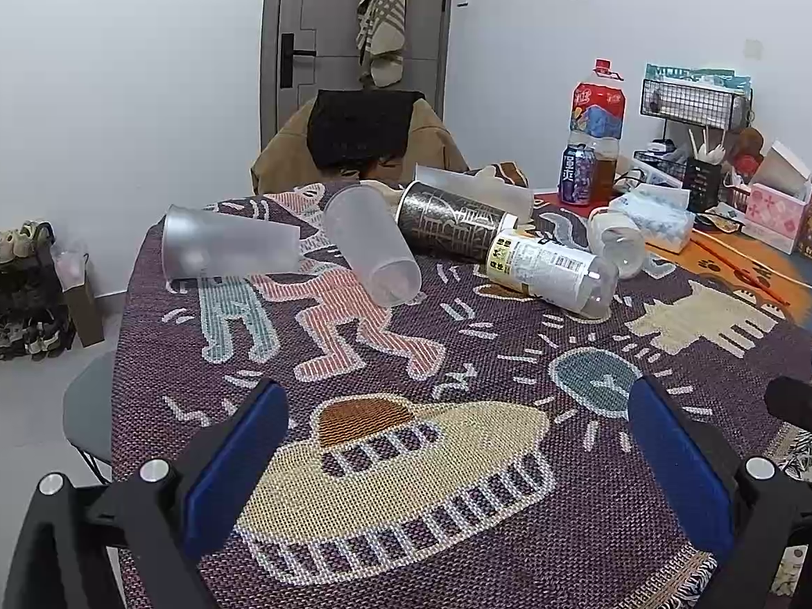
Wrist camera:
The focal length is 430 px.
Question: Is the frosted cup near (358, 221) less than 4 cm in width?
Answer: No.

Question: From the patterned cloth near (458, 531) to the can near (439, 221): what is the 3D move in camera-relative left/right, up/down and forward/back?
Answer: Left 2.1 cm / up 19.8 cm / forward 29.5 cm.

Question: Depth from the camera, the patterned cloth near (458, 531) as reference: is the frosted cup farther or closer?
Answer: Farther.

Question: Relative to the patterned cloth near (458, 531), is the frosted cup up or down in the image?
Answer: Up.

